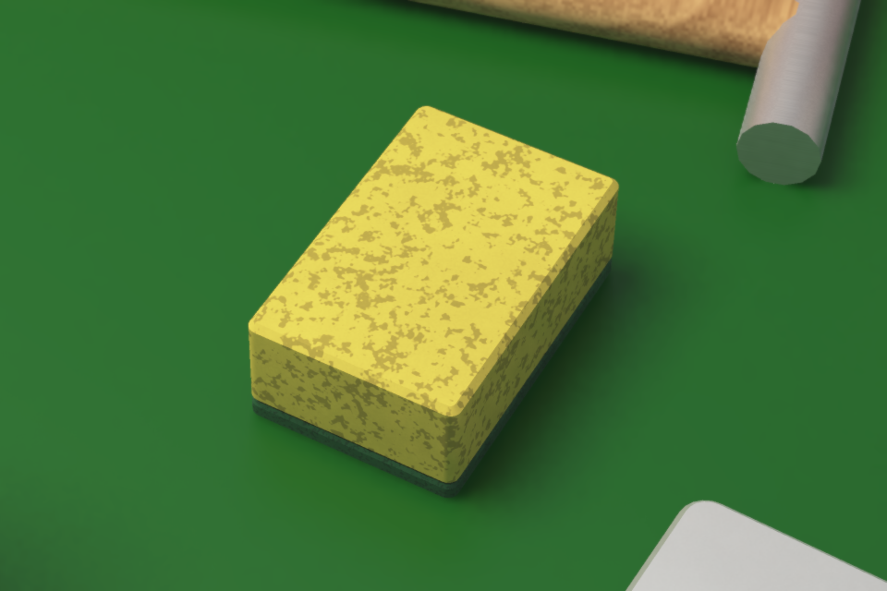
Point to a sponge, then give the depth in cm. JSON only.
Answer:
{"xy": [432, 299], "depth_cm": 80.2}

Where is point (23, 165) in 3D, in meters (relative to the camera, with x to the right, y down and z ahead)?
(-0.133, -0.041, 0.890)

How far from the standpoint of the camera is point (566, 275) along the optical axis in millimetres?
821

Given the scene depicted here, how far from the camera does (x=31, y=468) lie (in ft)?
2.653

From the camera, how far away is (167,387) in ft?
2.723

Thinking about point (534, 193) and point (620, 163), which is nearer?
point (534, 193)

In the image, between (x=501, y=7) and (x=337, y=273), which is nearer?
(x=337, y=273)

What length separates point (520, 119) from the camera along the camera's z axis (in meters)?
0.908

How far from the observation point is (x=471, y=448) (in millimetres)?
799

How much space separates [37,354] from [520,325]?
14.9 cm

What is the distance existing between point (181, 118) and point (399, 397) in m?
0.167

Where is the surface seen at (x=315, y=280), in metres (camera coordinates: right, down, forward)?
(-0.037, -0.004, 0.806)

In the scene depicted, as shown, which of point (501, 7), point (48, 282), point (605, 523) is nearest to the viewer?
point (605, 523)

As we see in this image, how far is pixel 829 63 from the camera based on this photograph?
89.5 centimetres

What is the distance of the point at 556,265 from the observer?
2.665 feet

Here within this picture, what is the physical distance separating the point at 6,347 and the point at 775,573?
0.787ft

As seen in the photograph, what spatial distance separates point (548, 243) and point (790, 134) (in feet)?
0.335

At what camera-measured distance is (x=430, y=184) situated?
832 millimetres
